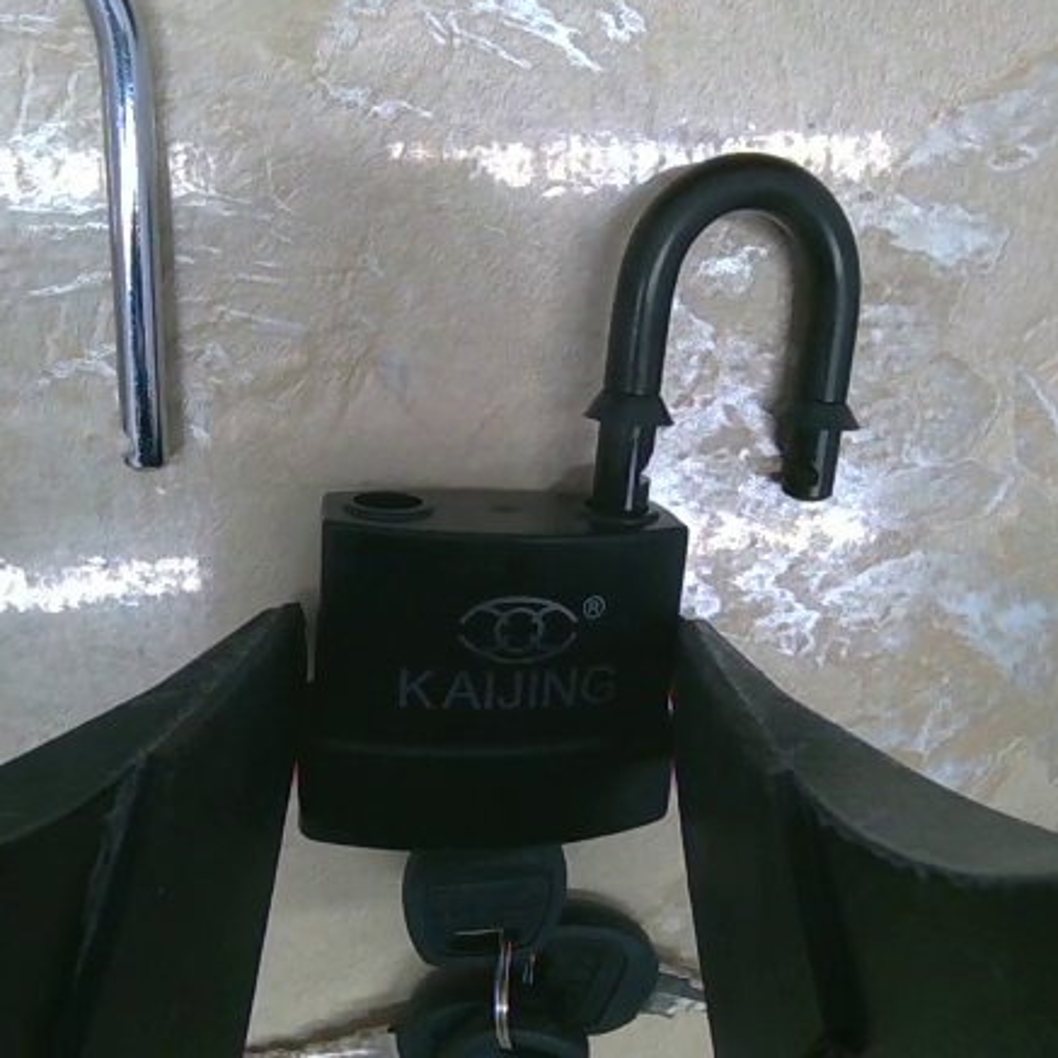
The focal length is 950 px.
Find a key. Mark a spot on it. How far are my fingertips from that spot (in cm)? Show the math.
Where the fingertips would meet: pixel (486, 640), depth ≈ 14.8 cm
Key: pixel (466, 899), depth ≈ 14.8 cm
Ahead = object depth - fingertip depth = 14.8 - 14.8 = 0.0 cm
Right of the fingertips ≈ -0.3 cm
Down from the fingertips ≈ 4.1 cm
Distance = sqrt(ahead^2 + right^2 + down^2) = sqrt(0.0^2 + (-0.3)^2 + 4.1^2) = 4.1 cm
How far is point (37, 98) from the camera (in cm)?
13.0
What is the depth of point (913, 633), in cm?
17.0
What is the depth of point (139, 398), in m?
0.14
